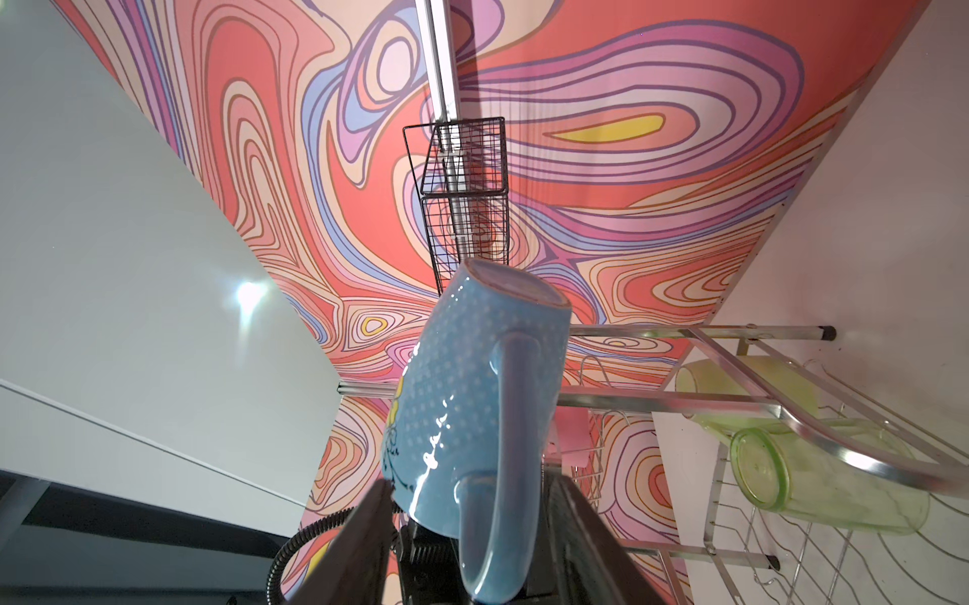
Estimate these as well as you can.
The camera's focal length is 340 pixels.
Ignoring sideways offset, the blue mug is ahead of the fingertips along the tool axis by 4.0 cm.
The lateral offset of the blue mug from the gripper fingertips is 0.4 cm right.
